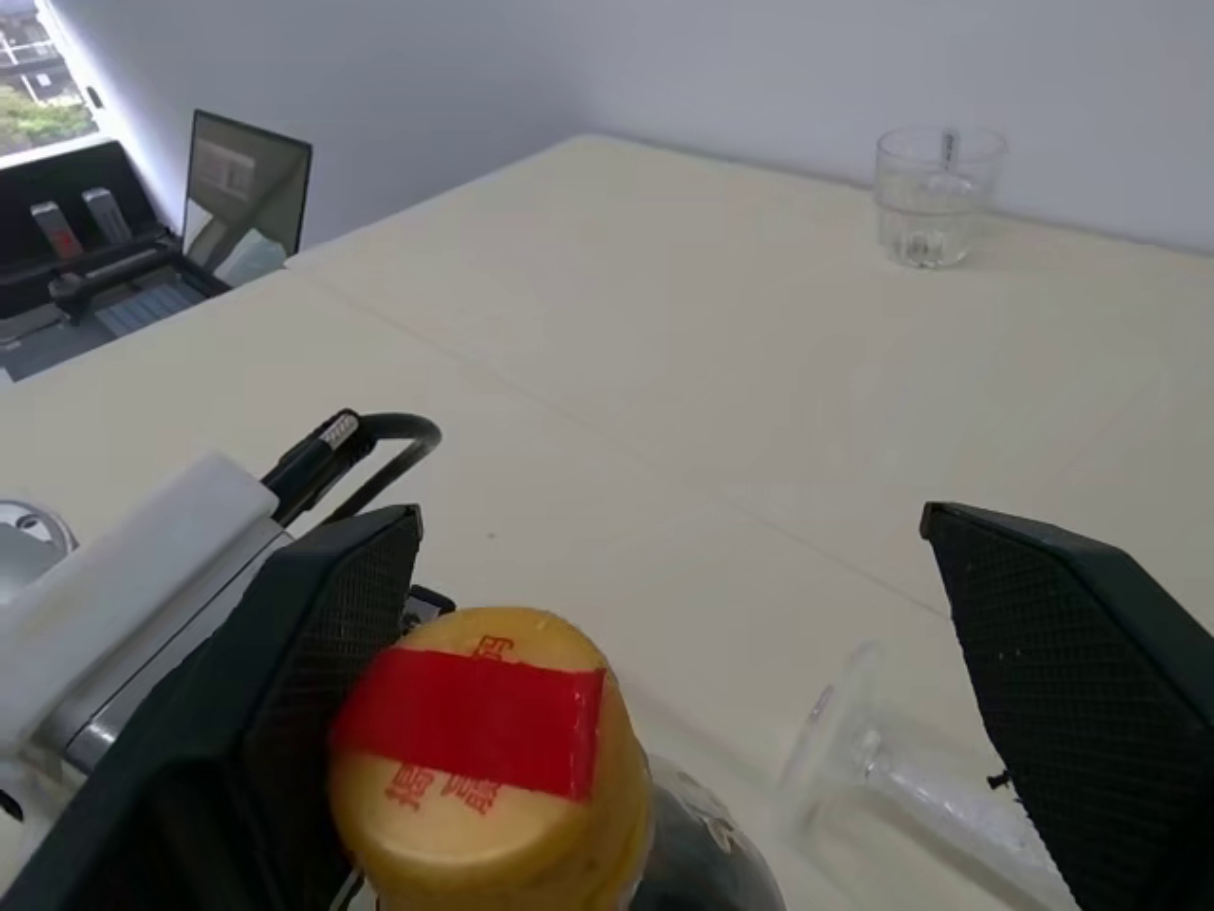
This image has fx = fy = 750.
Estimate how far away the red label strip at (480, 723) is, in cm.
7.1
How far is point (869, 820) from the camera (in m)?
0.248
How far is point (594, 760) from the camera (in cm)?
7.0
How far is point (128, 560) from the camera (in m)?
0.111
